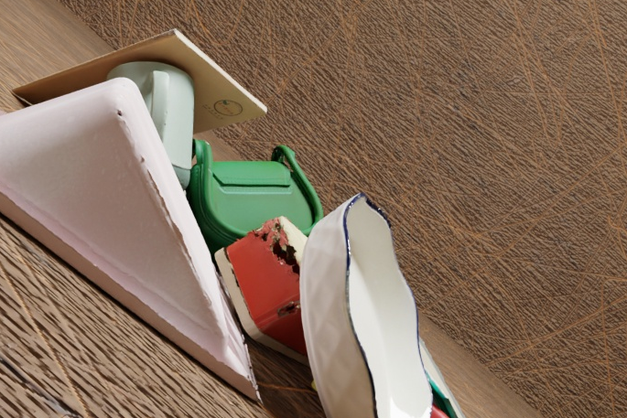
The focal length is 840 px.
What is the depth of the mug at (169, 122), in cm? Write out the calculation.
Endpoints: (111, 70), (189, 183)
Physical size: about 12.3 cm
Size in pixels = sqrt((189 - 111)^2 + (183 - 70)^2) = 137 px
Depth = focal length * physical size / size in pixels = 840 * 12.3 / 137 = 75.4 cm
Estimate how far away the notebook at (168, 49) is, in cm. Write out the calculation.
Endpoints: (41, 77), (262, 114)
Physical size: about 22.0 cm
Size in pixels = sqrt((262 - 41)^2 + (114 - 77)^2) = 224 px
Depth = focal length * physical size / size in pixels = 840 * 22.0 / 224 = 82.5 cm
